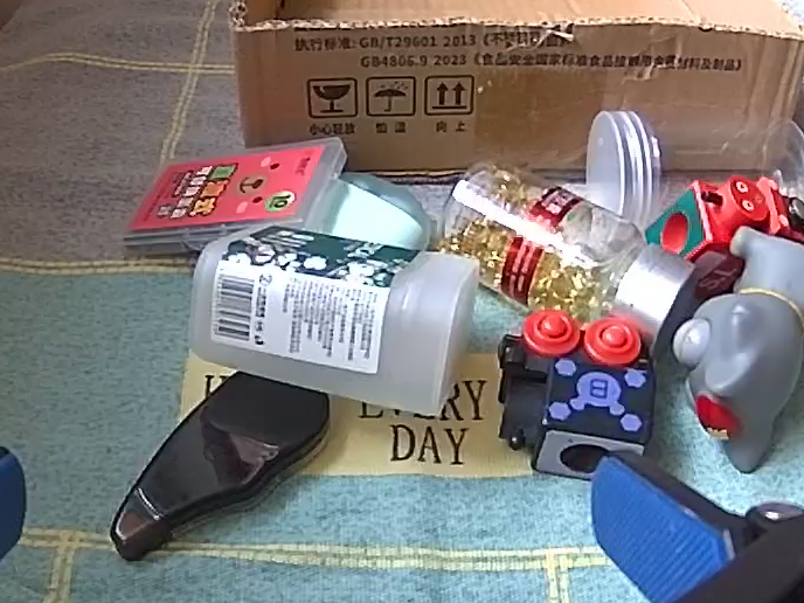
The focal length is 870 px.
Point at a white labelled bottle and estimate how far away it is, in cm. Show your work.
Location: (342, 316)
Opposite edges: (193, 288), (465, 340)
Apparent span = √((465 − 193)² + (340 − 288)²) = 277 px
Actual span ≈ 8.5 cm
Distance from the camera = focal length × actual span / apparent span = 870 × 8.5 / 277 = 26.7 cm
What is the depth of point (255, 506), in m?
0.267
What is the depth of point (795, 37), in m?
0.322
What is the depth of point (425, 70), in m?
0.344
